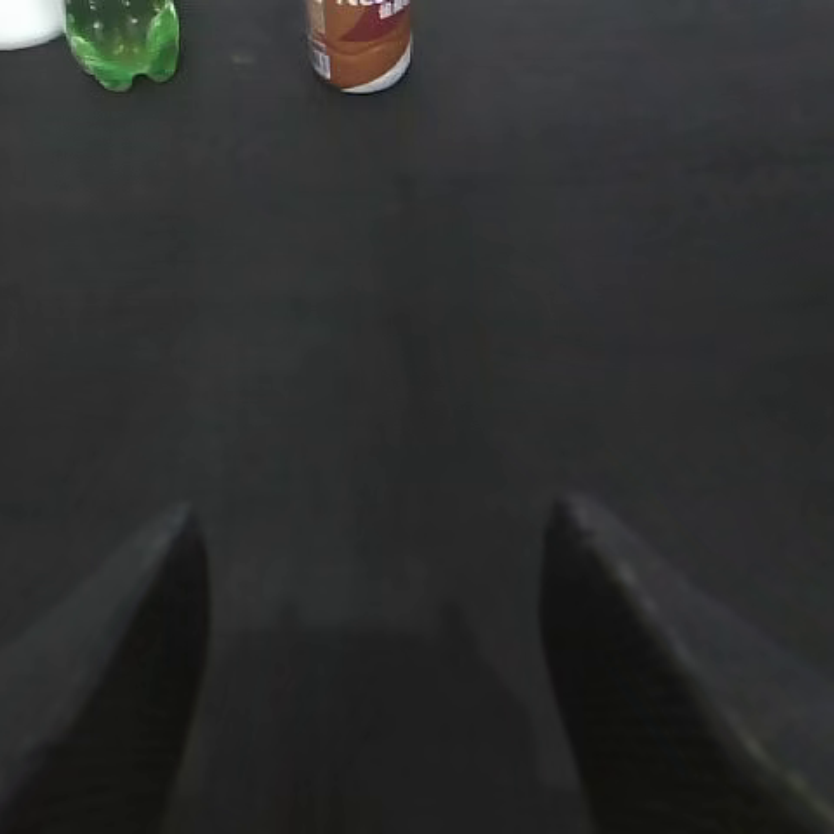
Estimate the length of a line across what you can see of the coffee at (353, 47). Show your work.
Real span ≈ 5.1 cm
Opposite edges: (308, 47), (410, 47)
Span in the image = 410 − 308 = 102 px
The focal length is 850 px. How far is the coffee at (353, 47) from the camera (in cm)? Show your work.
Distance from the camera = focal length × real span / span in the image = 850 × 5.1 / 102 = 42.5 cm
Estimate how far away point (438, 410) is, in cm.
33.0
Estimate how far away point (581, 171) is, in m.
0.403
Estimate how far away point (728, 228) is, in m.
0.376
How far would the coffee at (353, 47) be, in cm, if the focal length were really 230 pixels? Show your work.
Distance from the camera = focal length × real span / span in the image = 230 × 5.1 / 102 = 11.5 cm
